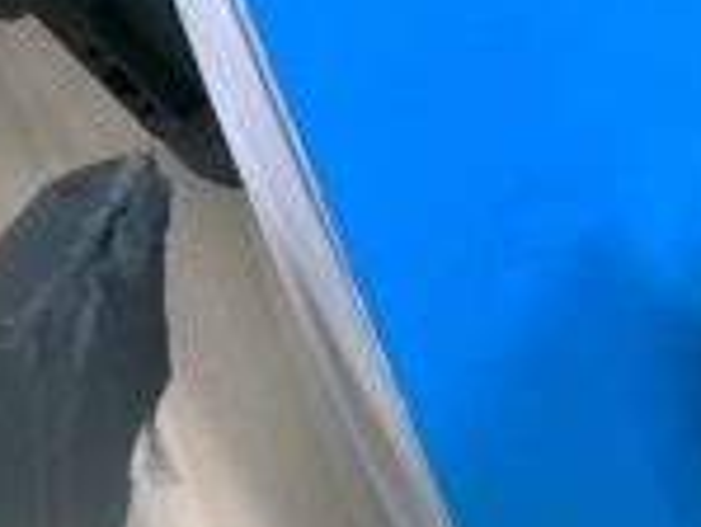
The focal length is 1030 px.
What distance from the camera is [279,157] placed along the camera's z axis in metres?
0.119

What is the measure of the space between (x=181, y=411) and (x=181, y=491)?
0.48 inches

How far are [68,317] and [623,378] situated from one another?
0.181 ft

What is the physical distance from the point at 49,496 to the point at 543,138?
0.070m

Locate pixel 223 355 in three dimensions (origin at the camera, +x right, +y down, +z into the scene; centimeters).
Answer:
(-1.9, 1.4, 16.0)

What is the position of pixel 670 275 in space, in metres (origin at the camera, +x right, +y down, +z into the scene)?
(0.035, 0.001, 0.113)

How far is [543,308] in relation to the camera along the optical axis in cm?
10.4

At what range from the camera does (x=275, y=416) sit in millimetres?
154

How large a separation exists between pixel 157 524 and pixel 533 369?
70 mm

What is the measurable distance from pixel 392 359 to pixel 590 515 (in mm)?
23

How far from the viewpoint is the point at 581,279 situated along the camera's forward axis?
0.108m

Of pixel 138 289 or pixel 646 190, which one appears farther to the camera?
pixel 646 190

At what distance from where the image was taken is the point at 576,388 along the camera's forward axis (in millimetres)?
100

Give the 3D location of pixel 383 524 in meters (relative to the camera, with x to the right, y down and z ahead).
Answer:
(0.005, 0.035, 0.143)

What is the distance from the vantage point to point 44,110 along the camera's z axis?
189 millimetres

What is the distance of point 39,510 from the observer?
0.071 m

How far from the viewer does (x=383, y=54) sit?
0.411 ft

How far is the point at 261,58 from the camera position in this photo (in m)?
0.124
